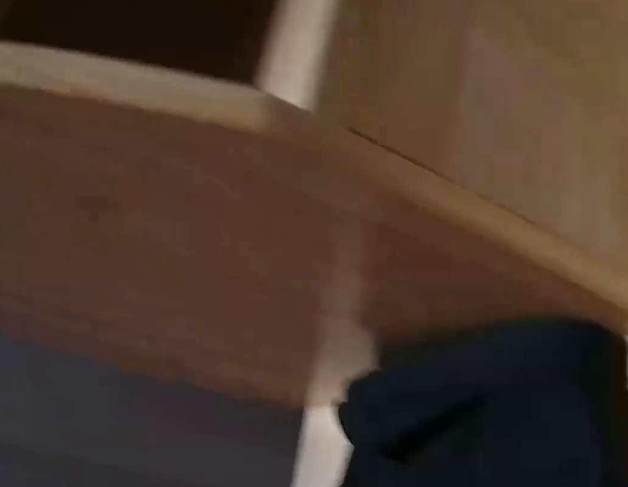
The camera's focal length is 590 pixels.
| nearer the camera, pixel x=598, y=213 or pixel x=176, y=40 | Pixel x=598, y=213. |
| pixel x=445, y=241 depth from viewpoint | 193 mm. |
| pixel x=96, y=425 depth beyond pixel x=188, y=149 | 768 mm. |
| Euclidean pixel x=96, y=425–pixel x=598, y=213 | 919 mm. |
